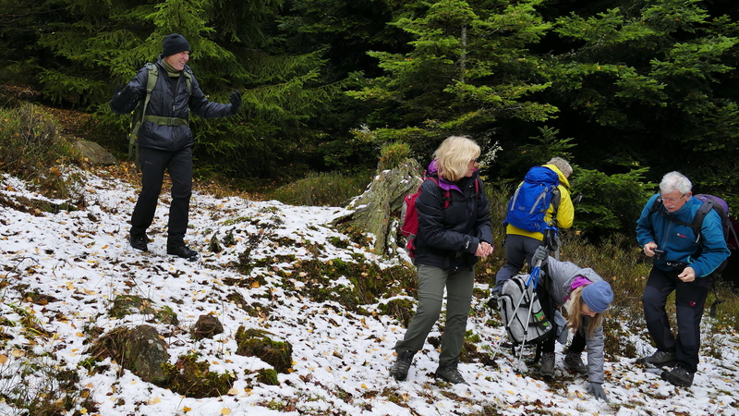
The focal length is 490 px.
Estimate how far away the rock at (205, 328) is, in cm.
408.6
